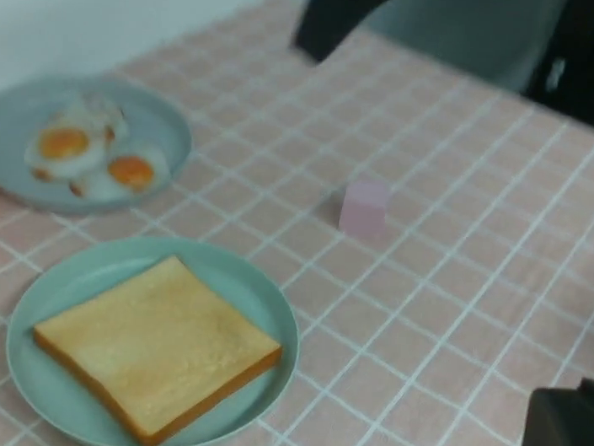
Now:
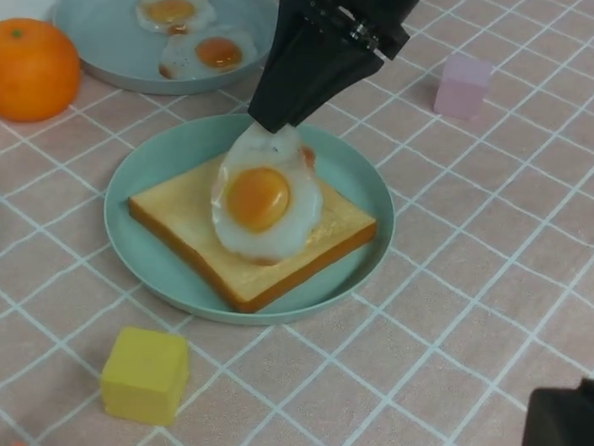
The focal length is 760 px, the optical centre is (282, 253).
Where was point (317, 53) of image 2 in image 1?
moved
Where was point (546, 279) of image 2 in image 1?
[442, 400]
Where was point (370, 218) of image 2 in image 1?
[275, 343]
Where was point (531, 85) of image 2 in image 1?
[428, 202]
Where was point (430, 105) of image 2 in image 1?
[335, 223]
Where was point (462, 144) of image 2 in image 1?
[365, 263]
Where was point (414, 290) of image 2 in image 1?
[317, 414]
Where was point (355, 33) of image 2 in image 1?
moved
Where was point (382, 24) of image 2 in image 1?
moved
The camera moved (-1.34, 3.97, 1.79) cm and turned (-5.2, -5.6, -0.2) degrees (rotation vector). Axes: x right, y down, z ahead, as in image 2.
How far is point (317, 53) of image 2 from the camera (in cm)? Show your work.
Same point in image 1: it moved, so can't triangulate
Depth by eye ≈ 43.4 cm
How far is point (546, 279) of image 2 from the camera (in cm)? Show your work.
Same point in image 1: (442, 400)
Lens distortion: small
With the camera's turn undone = (442, 400) rotated by (5.2, 5.6, 0.2) degrees = (518, 333)
Parallax in y = 333 − 279 = 54 px
Pixels from centre = 333 − 253 = 80 px
Depth = (focal length × move down − pixels from centre × move ahead) ÷ parallax = (760 × 3.97 − 80 × 1.79) ÷ 54 = (3017.2 − 143.2) ÷ 54 = 2874 ÷ 54 = 53.2 cm
